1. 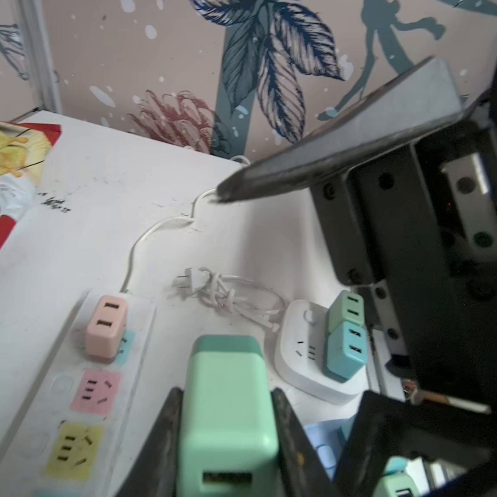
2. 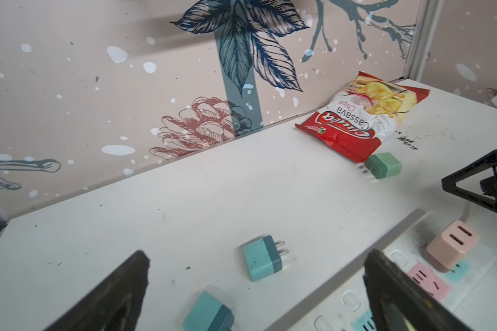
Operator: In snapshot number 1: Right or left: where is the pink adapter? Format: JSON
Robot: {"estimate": "left"}
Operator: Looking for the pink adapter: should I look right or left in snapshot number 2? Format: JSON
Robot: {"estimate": "right"}
